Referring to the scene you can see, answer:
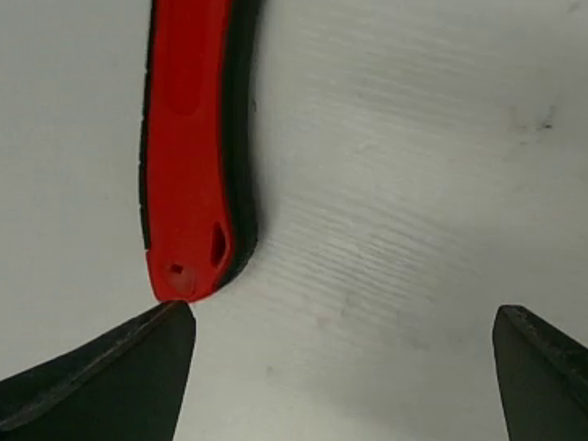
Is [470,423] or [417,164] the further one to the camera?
[470,423]

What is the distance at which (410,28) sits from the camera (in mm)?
193

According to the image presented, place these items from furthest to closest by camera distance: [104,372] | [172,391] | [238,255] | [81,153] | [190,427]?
[190,427] → [81,153] → [238,255] → [172,391] → [104,372]

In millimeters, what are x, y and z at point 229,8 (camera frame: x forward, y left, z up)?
(194, 19, 63)

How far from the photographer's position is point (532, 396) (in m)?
0.112

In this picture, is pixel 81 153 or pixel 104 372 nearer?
pixel 104 372

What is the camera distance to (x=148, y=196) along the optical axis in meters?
0.222

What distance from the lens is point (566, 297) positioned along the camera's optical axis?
0.203 meters

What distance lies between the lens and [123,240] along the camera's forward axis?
10.12 inches

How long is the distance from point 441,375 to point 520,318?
0.356 ft

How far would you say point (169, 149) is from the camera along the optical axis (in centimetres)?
21.3

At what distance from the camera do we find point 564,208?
19.4 centimetres

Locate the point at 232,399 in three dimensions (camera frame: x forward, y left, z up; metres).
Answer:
(0.266, 0.025, -0.075)

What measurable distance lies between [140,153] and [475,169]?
4.41 inches

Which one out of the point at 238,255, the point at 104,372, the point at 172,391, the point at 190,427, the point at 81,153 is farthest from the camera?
the point at 190,427

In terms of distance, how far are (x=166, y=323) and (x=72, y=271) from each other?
0.152 m

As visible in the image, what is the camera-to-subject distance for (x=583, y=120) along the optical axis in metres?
0.184

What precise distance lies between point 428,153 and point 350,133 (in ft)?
0.087

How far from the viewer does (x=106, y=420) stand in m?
0.104

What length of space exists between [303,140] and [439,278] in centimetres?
6.7

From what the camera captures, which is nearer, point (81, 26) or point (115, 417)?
point (115, 417)

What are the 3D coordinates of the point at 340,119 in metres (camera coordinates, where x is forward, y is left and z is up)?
(0.210, -0.016, 0.033)
